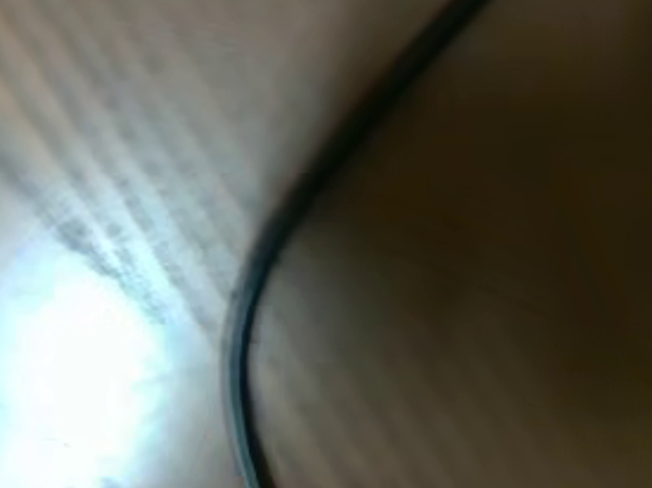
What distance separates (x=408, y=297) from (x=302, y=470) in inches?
1.75

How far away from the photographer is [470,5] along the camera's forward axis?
14.2cm

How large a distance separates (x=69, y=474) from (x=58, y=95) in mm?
83

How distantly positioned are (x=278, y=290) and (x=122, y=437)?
0.160 ft

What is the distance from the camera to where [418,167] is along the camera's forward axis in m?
0.149

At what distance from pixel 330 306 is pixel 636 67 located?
70 mm

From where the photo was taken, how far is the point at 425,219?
0.494ft

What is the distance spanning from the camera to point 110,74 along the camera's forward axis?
146 millimetres

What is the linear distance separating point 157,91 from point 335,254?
46 mm

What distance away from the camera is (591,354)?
0.510 ft

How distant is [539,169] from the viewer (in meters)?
0.148

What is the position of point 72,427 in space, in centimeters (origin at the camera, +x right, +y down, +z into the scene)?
(-5.6, 4.1, 16.3)

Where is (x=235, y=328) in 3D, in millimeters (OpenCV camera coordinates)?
(-19, 17, 156)

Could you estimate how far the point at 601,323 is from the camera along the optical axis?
154 millimetres

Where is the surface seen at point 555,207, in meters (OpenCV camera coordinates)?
(0.042, -0.007, 0.149)

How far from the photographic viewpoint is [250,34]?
0.144m

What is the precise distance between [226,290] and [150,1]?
0.187 feet

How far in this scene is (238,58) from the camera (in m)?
0.145
